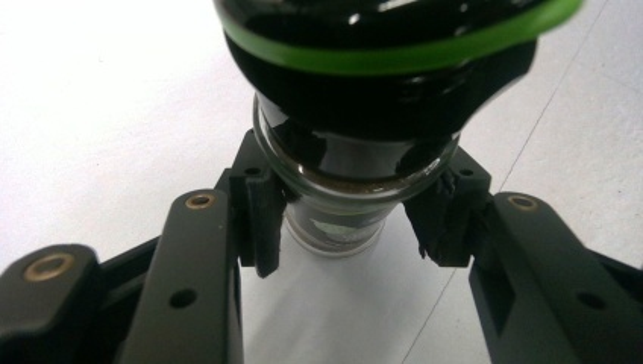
The spot at pixel [58, 25] is how far from the camera, in inches? Answer: 6.6
Who's closer to the camera, the spot at pixel [619, 103] or the spot at pixel [381, 348]? Answer: spot at pixel [381, 348]
Checking: how far is the spot at pixel [106, 122] from my camera right now, in inches? Answer: 5.9
